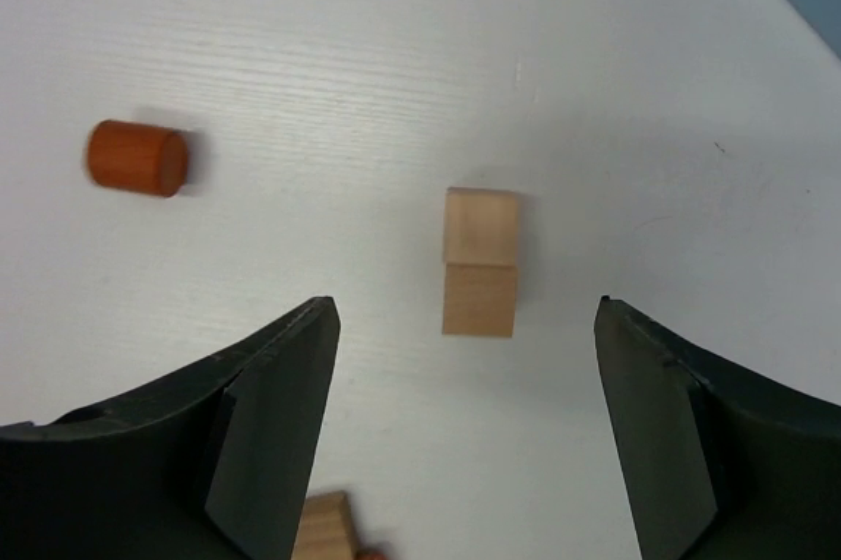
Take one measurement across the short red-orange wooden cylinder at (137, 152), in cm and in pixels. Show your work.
Actual size ≈ 2.7 cm
Opposite edges: (131, 190), (142, 124)
Size in pixels = √((142 − 131)² + (190 − 124)²) = 67 px
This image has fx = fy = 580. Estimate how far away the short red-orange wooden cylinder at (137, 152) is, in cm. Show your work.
Depth = focal length × actual size / size in pixels = 580 × 2.7 / 67 = 23.4 cm
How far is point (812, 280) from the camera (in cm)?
27.1
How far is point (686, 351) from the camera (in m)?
0.102
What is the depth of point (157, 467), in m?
0.066
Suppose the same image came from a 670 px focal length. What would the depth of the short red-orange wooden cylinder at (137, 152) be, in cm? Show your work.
Depth = focal length × actual size / size in pixels = 670 × 2.7 / 67 = 27.0 cm
